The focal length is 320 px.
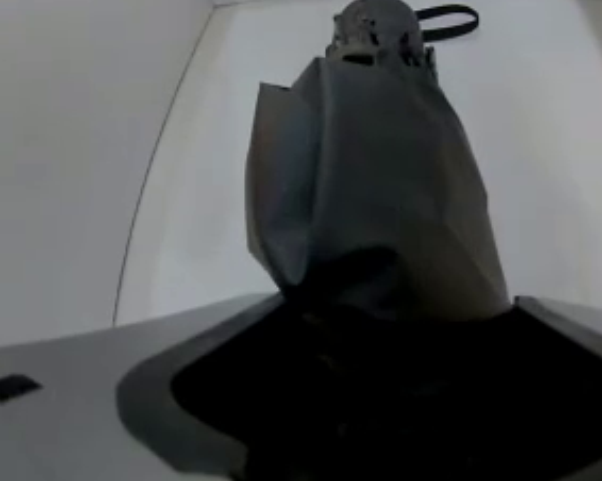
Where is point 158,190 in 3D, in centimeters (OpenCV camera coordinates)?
(-7.9, -2.4, 18.0)

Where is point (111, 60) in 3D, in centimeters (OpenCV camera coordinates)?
(-10.3, -8.3, 14.6)

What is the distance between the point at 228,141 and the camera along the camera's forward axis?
0.558ft

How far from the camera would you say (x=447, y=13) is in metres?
0.135

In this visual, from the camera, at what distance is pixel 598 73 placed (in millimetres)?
106

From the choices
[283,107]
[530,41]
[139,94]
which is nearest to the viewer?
[283,107]

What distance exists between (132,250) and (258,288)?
0.078m

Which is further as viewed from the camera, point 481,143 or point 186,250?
point 186,250

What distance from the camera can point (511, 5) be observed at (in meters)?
0.126

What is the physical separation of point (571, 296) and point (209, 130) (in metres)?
0.196

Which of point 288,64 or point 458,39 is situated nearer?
point 458,39

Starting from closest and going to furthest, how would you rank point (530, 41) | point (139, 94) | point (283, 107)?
point (283, 107) < point (530, 41) < point (139, 94)

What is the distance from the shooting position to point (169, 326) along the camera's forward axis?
9.5cm

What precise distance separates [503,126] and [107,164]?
0.197 m

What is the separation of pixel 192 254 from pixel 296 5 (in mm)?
162

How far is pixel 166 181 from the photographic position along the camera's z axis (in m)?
0.178

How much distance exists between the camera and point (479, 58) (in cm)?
13.0

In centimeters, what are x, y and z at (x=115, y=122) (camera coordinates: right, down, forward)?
(-9.9, -5.4, 15.8)

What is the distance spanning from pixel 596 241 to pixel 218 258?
6.79 inches

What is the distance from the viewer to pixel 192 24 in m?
0.188

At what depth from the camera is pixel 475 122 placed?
127 millimetres

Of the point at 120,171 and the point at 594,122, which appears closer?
the point at 594,122
